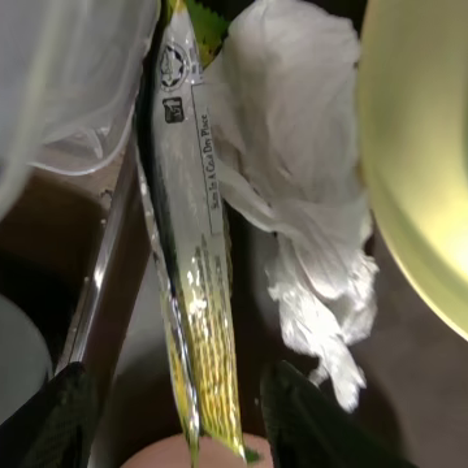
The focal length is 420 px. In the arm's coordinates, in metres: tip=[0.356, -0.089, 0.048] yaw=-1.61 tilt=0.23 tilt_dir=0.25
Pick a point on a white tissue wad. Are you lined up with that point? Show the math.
White tissue wad: pixel (281, 72)
Where the gripper would land: (173, 351)
Error right in the image: about 0.026 m
Error up in the image: about 0.071 m
Image right, in the arm's axes = (cos(yaw), sin(yaw)) = (cos(-1.61), sin(-1.61)) = (-0.039, -0.999)
Image up, in the arm's axes = (-sin(yaw), cos(yaw)) = (0.999, -0.039)
Move = error right * image right + error up * image up = 0.026 * (-0.039, -0.999) + 0.071 * (0.999, -0.039) = (0.070, -0.029) m
Goal = tip + move = (0.356, -0.089) + (0.070, -0.029) = (0.426, -0.118) m
Length of the move = sqrt(0.070^2 + (-0.029)^2) = 0.076 m
Lined up (within 0.02 m)? 0.076 >= 0.02, so no
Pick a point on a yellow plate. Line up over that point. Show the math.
Yellow plate: pixel (437, 43)
Where the gripper would land: (173, 351)
Error right in the image: about 0.071 m
Error up in the image: about 0.081 m
Image right, in the arm's axes = (cos(yaw), sin(yaw)) = (cos(-1.61), sin(-1.61)) = (-0.039, -0.999)
Image up, in the arm's axes = (-sin(yaw), cos(yaw)) = (0.999, -0.039)
Move = error right * image right + error up * image up = 0.071 * (-0.039, -0.999) + 0.081 * (0.999, -0.039) = (0.078, -0.074) m
Goal = tip + move = (0.356, -0.089) + (0.078, -0.074) = (0.434, -0.163) m
Length of the move = sqrt(0.078^2 + (-0.074)^2) = 0.108 m
Already lined up (within 0.02 m)? 0.108 >= 0.02, so no
